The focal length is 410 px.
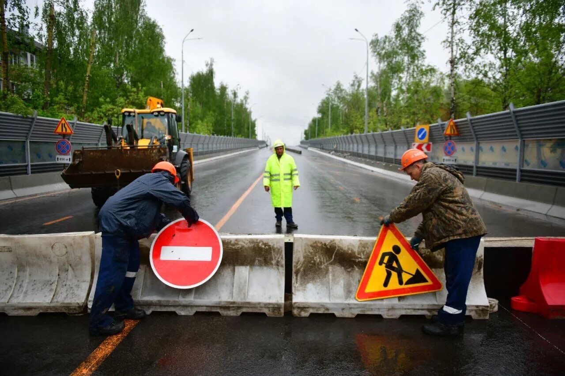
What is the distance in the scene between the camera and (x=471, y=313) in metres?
4.44

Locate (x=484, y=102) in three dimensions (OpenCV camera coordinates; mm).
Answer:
(15559, -6598, 31531)

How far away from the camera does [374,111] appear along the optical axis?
209 ft

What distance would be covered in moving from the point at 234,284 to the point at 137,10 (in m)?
54.9

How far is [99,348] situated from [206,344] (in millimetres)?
926

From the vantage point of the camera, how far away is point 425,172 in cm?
411

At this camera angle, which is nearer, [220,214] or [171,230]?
[171,230]

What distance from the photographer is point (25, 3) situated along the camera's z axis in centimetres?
1711

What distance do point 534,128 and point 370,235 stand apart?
726cm

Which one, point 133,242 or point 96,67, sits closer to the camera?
point 133,242

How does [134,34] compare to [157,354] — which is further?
[134,34]

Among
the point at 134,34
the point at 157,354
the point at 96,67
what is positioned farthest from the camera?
the point at 134,34

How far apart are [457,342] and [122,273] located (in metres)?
3.32

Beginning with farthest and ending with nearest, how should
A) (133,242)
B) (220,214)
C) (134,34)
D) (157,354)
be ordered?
(134,34) > (220,214) > (133,242) > (157,354)

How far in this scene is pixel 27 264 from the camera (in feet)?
14.9

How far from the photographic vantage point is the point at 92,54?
3441cm

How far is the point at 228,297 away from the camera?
4.45 meters

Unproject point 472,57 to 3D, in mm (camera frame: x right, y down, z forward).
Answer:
(12348, -8481, 26656)

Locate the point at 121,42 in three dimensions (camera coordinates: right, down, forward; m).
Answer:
(-18.87, -17.04, 47.88)

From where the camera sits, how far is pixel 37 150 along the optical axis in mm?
14695

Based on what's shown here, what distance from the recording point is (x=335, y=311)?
441 centimetres

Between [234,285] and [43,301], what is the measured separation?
2.04 metres

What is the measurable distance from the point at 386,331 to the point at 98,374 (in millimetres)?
2632
